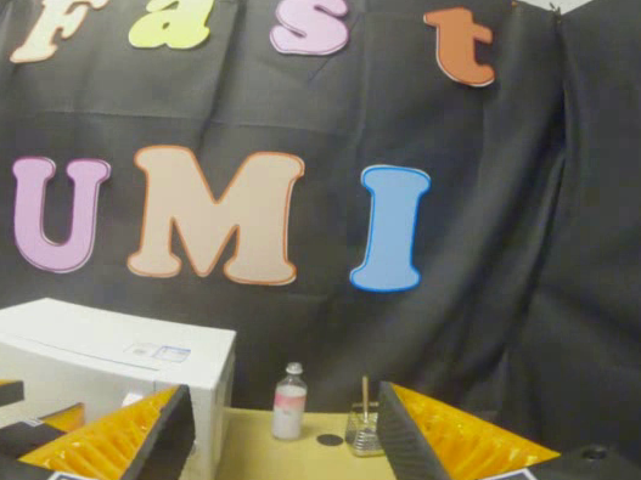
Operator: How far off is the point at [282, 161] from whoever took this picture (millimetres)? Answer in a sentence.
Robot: Judging by eye, the point at [282, 161] is 814 millimeters from the camera.
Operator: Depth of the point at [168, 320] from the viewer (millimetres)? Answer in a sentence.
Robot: The point at [168, 320] is at a depth of 796 millimeters.
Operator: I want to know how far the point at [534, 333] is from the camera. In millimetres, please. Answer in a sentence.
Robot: The point at [534, 333] lies at roughly 821 millimeters from the camera.
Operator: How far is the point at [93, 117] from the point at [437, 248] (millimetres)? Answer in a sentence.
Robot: The point at [93, 117] and the point at [437, 248] sit about 881 millimeters from each other.
